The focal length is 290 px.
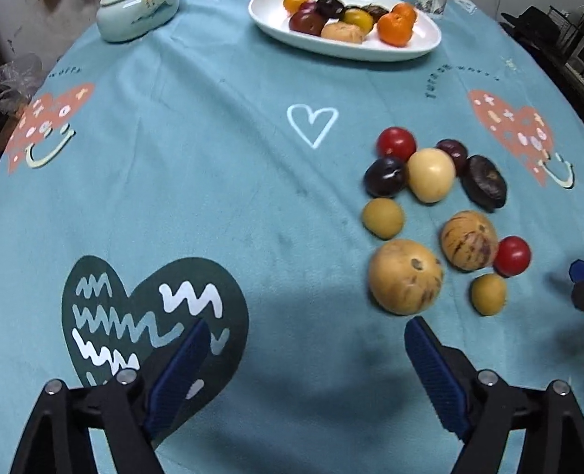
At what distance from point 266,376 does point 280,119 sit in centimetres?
19.1

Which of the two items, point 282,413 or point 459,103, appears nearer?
point 282,413

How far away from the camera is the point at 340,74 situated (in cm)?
25.1

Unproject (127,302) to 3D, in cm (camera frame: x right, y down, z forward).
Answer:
(-10.5, 4.1, 15.7)

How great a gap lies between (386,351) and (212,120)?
217 millimetres

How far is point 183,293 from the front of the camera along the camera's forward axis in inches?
6.44

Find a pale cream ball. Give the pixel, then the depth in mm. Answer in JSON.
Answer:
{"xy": [431, 175], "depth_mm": 176}

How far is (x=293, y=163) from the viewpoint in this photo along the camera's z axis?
8.01 inches

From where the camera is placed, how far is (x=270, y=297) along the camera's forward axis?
16.6 centimetres

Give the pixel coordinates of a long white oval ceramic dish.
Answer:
(427, 43)

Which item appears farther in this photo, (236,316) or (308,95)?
(308,95)

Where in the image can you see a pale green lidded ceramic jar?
[137, 10]

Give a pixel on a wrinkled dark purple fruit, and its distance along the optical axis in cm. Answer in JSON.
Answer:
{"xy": [485, 182], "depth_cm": 18.6}

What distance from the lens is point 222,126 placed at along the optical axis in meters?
0.217

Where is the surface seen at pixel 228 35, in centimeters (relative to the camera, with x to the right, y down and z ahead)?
(-8.2, -24.9, 28.4)

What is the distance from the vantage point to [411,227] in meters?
0.188

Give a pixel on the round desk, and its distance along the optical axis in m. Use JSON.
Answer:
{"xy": [214, 189], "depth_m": 0.194}

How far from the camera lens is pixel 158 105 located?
229mm

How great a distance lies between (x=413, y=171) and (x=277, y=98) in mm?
134

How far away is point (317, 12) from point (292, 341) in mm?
328

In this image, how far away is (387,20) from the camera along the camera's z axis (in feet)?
0.839

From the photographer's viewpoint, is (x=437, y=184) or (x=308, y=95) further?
(x=308, y=95)
